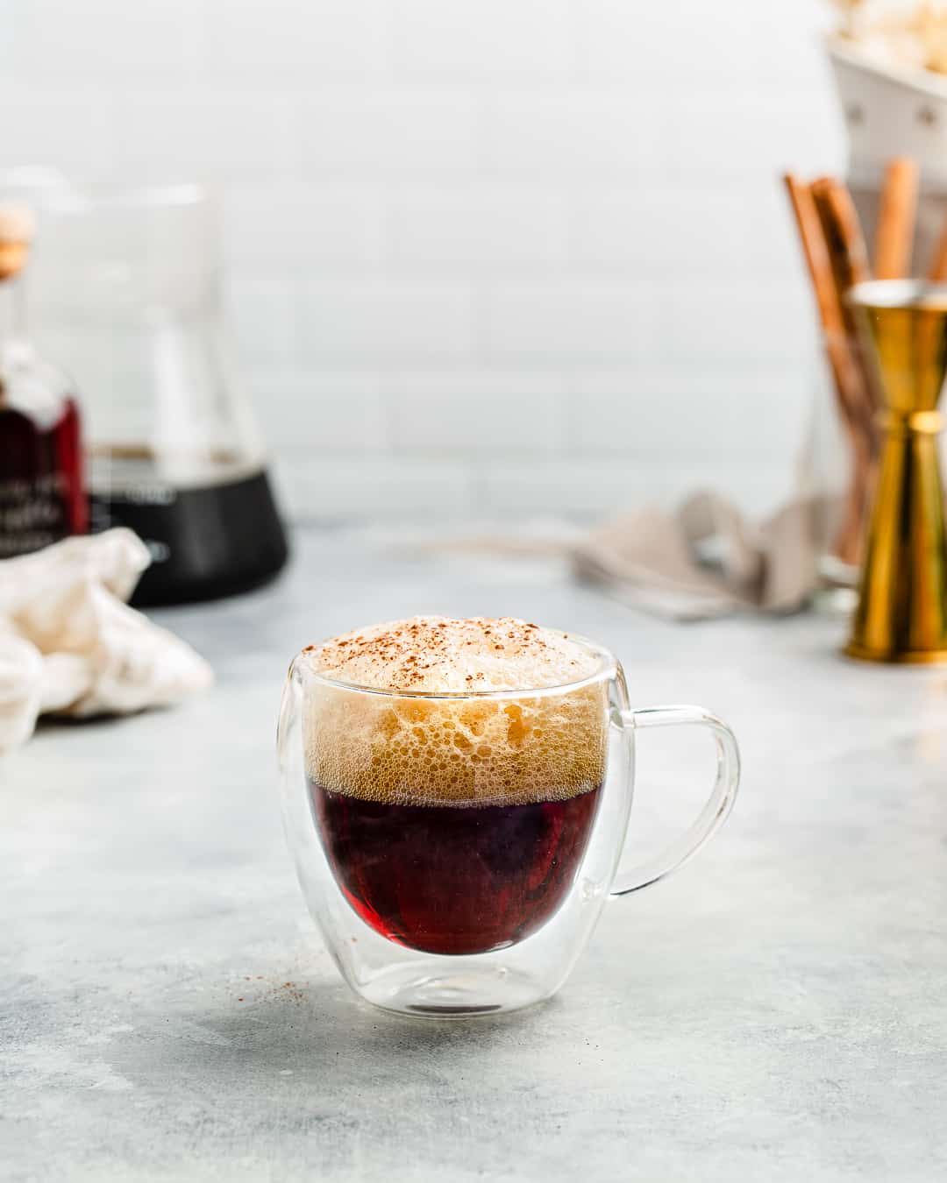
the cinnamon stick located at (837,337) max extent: 14.5 centimetres
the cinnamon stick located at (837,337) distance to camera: 98.5 centimetres
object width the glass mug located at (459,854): 8.0 centimetres
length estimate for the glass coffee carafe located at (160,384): 16.2 centimetres
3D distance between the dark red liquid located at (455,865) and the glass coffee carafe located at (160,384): 40.7 centimetres
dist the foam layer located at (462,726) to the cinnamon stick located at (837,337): 42.1 centimetres
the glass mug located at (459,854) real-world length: 11.2 centimetres
